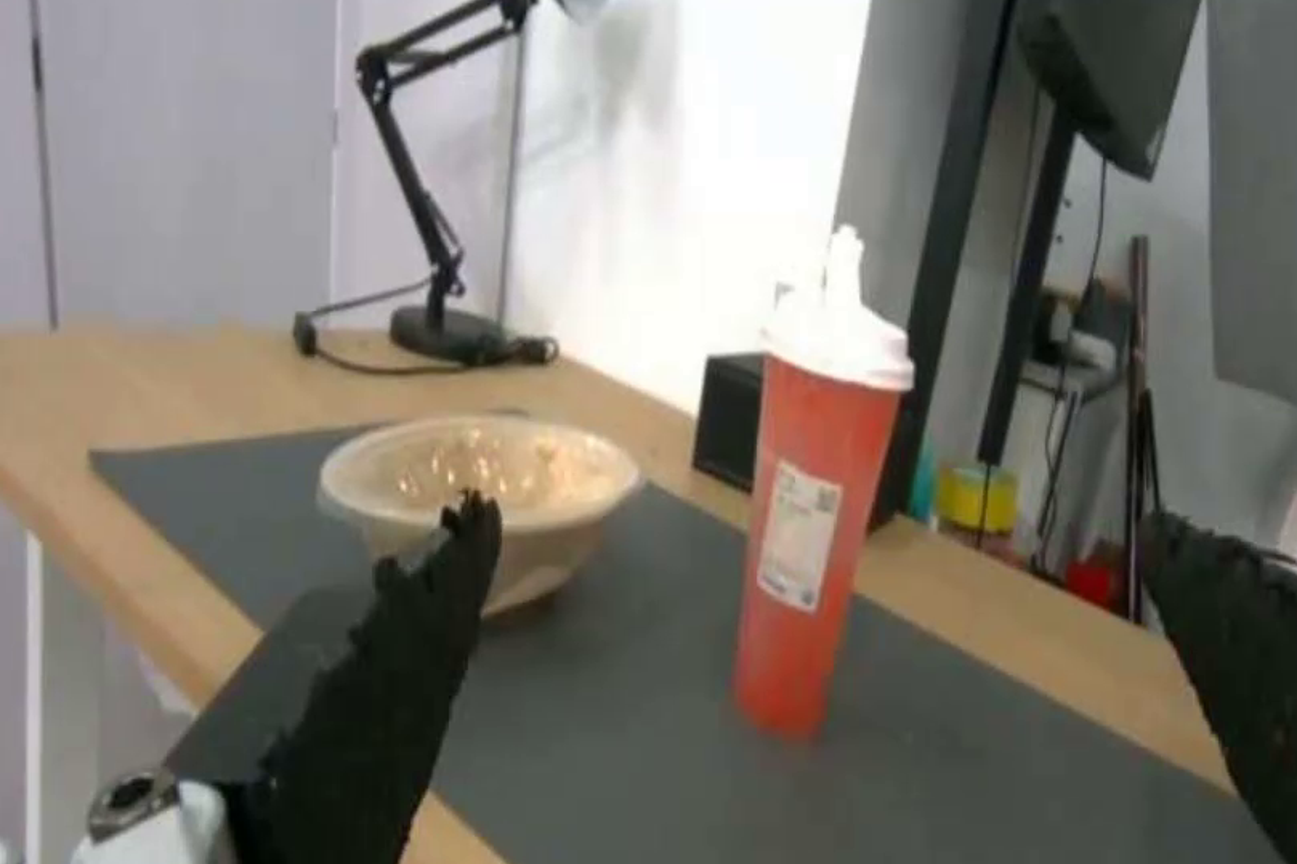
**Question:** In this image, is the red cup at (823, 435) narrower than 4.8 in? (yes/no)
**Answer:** yes

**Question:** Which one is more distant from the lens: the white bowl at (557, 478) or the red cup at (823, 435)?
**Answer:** the white bowl

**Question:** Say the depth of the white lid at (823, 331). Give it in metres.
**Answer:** 0.414 m

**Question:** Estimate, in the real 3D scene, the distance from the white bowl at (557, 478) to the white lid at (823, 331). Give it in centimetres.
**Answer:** 25.9 cm

